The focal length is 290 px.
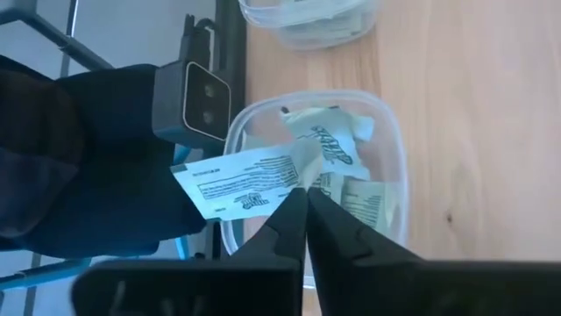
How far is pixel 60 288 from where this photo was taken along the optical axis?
46.99 inches

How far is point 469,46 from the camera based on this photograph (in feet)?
0.507

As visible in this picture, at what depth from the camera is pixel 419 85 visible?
160mm

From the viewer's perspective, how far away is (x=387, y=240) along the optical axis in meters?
0.065

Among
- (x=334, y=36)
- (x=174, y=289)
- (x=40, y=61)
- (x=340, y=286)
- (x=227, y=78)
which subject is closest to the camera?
(x=174, y=289)

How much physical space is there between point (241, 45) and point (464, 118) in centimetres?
15.5

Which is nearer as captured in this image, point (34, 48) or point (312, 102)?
point (312, 102)

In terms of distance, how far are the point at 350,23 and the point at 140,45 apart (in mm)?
1595

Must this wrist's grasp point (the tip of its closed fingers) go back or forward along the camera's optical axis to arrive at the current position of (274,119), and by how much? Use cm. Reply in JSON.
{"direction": "forward", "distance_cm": 3.0}

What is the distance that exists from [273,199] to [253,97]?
0.093 metres

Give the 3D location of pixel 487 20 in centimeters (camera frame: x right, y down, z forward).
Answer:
(11.3, -7.5, 15.4)

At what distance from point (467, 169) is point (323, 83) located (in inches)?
3.72

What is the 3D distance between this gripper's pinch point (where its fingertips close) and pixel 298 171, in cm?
2.3

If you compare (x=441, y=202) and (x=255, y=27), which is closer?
(x=441, y=202)

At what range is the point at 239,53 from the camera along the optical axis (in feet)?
0.689

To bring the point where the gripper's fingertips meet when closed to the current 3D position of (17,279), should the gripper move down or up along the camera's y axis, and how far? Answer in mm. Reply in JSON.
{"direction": "down", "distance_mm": 225}

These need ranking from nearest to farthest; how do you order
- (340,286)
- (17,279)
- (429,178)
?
(340,286) < (429,178) < (17,279)

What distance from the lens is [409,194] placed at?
150 mm

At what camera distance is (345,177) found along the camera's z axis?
0.447 ft

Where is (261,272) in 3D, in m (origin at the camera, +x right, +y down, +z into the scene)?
(-0.002, 0.014, 0.034)

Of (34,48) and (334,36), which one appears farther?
(34,48)

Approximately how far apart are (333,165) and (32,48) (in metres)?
2.045

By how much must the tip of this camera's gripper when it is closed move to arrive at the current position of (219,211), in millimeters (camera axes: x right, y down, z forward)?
(-40, 7, 27)

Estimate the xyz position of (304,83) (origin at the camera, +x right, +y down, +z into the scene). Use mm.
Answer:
(16, -49, 187)

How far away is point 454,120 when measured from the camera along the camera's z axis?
0.492ft

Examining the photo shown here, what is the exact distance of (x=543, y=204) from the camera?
13.0cm

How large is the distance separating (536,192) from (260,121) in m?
0.134
